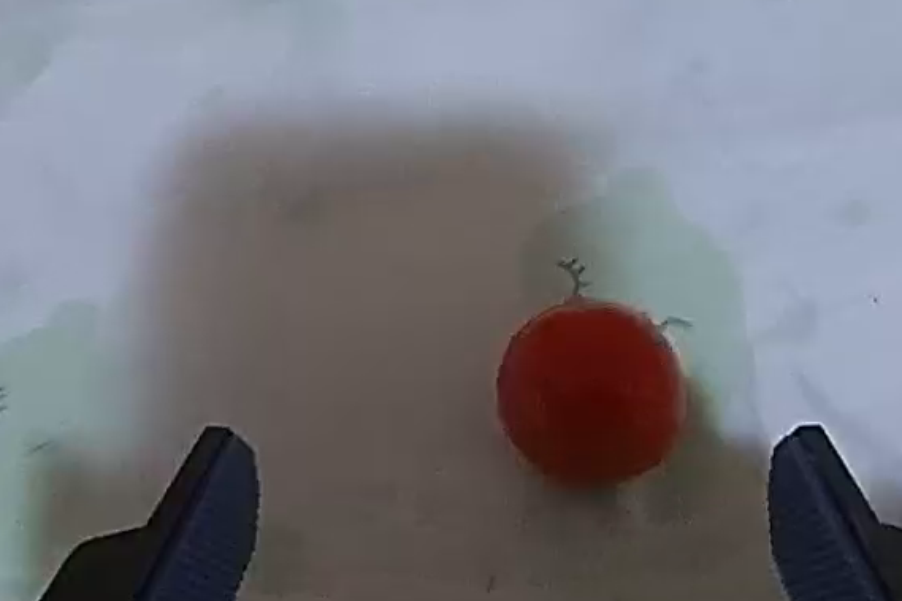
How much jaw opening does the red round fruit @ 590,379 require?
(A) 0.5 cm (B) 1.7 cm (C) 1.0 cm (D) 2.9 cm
D
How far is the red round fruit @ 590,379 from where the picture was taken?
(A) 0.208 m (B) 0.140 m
B
